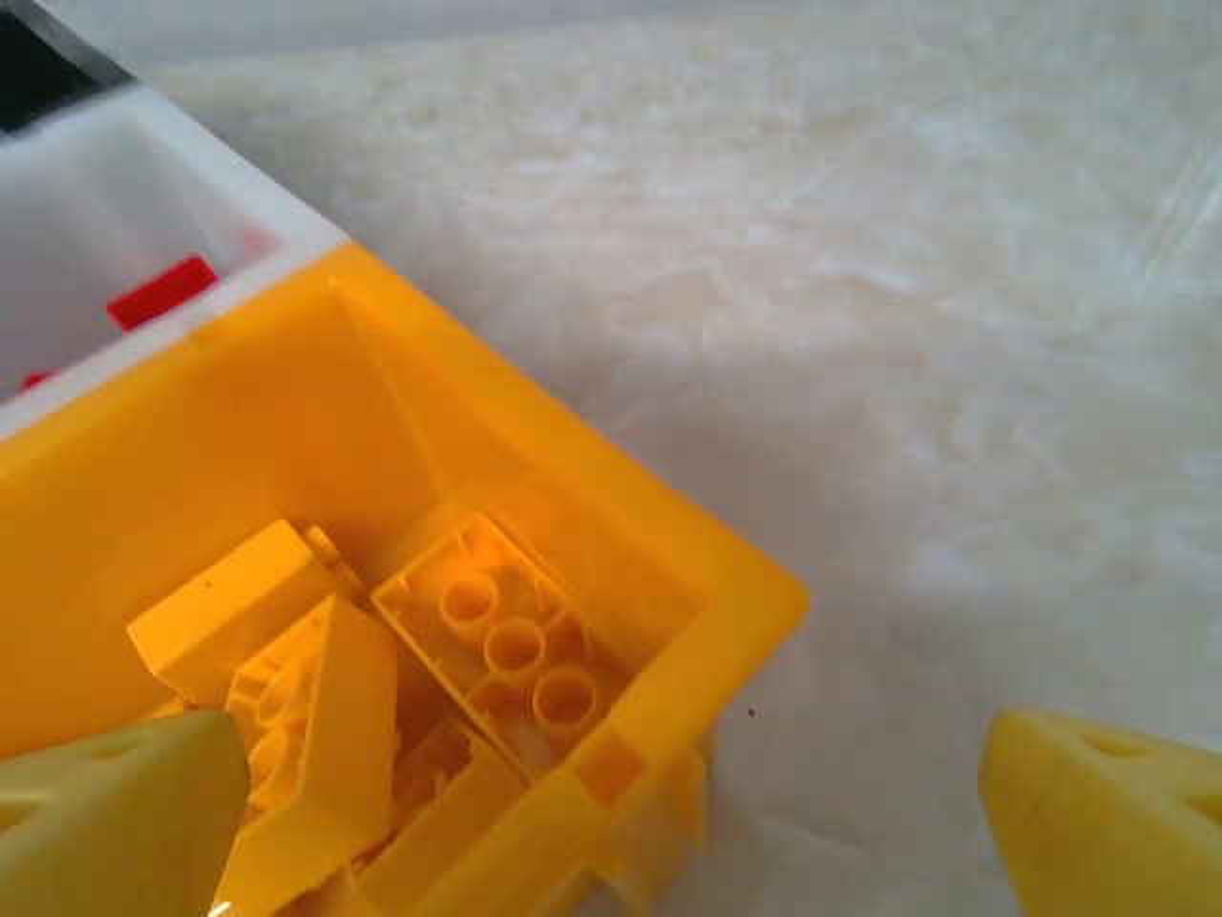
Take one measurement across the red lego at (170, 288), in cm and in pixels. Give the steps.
True span ≈ 3.2 cm
Edges: (115, 321), (210, 265)
Span in the image = sqrt((210 - 115)^2 + (321 - 265)^2) = 110 px
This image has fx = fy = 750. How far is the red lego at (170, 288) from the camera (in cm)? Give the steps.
Distance = focal length * true span / span in the image = 750 * 3.2 / 110 = 21.8 cm
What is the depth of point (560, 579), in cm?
15.9
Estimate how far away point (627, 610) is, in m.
0.14
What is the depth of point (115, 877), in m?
0.07
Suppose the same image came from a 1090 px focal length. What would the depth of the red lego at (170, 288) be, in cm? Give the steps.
Distance = focal length * true span / span in the image = 1090 * 3.2 / 110 = 31.7 cm
